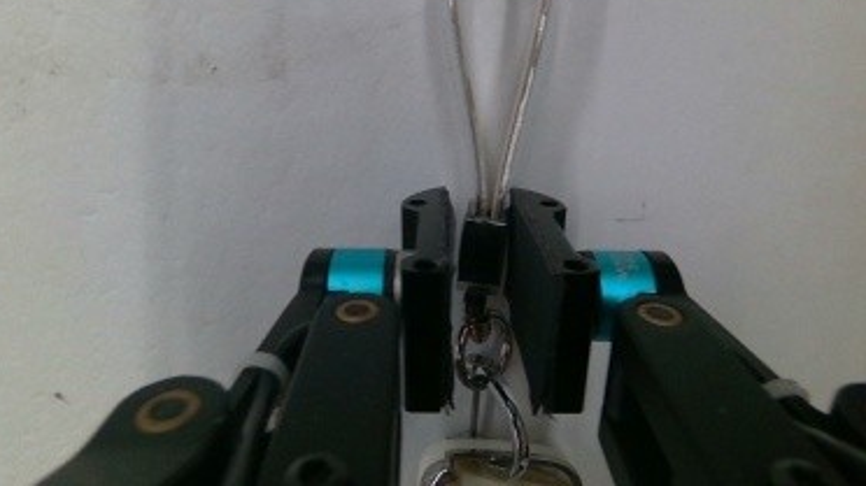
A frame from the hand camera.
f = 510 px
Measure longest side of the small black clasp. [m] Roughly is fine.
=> 0.01
